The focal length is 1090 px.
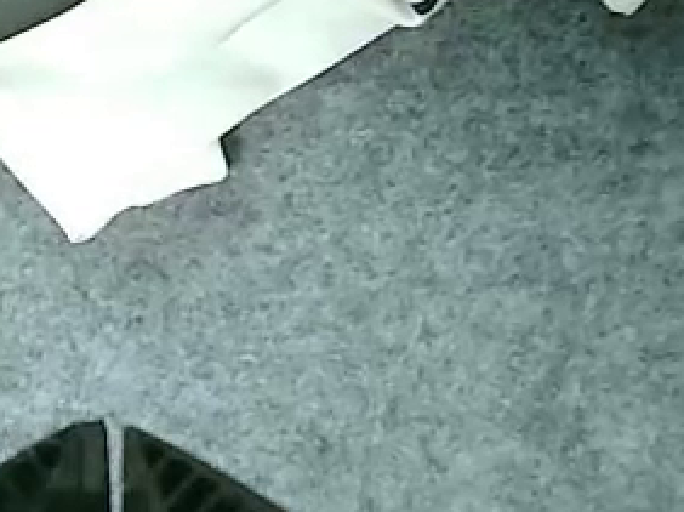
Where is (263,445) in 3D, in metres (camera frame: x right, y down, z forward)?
(-0.018, 0.043, 0.250)

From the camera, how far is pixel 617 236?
0.237 meters

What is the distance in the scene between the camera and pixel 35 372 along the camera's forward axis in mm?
251

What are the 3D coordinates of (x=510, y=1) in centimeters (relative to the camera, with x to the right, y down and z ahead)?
(3.3, -5.1, 23.0)

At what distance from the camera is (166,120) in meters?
0.220

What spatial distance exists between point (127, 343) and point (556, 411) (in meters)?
0.095

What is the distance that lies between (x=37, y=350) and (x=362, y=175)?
0.282ft

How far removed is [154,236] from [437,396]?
0.236 feet

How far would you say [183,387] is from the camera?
24.9cm

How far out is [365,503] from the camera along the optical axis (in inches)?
9.88

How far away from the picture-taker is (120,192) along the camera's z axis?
0.732 feet

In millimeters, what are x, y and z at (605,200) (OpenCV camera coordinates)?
(53, -11, 236)

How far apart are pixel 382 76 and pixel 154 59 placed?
0.167 feet

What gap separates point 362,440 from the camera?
0.815 ft

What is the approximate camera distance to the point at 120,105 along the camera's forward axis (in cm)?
21.4

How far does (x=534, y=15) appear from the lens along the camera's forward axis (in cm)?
23.0

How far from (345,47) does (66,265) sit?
3.14 inches

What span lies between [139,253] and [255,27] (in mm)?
59
